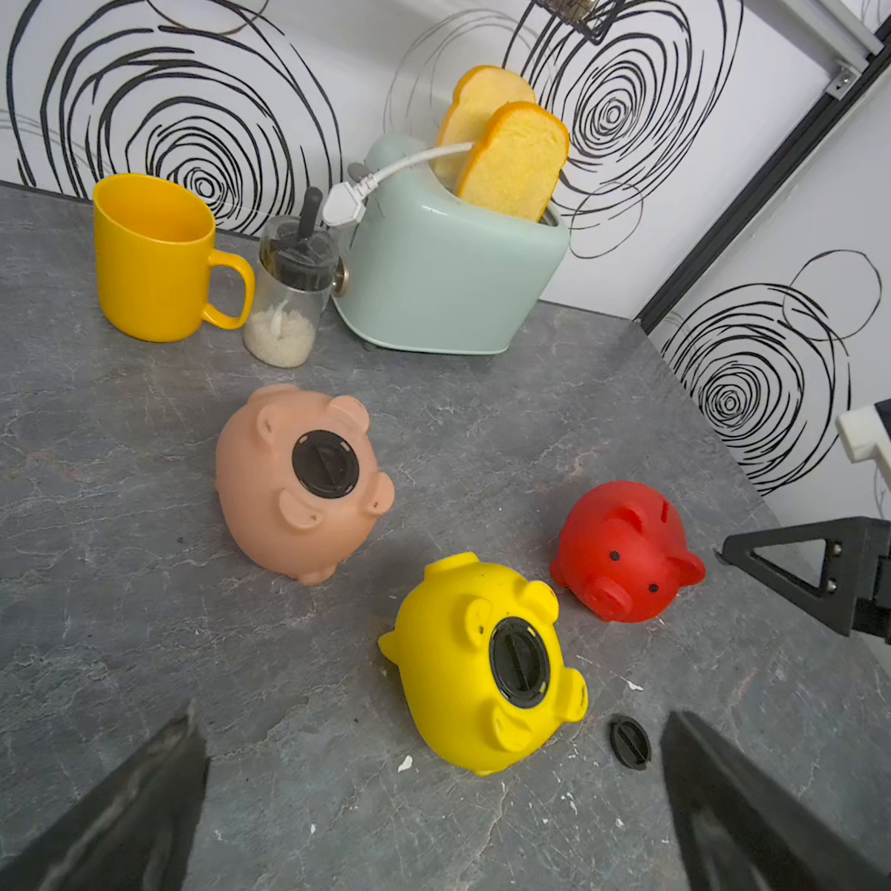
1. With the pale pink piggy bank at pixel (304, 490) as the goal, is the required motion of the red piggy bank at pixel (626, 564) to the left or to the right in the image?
Left
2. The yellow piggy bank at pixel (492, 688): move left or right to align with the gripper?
Left
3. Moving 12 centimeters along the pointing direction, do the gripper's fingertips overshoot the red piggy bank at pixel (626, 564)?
No
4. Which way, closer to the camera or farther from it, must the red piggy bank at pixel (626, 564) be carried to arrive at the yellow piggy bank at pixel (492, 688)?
Closer
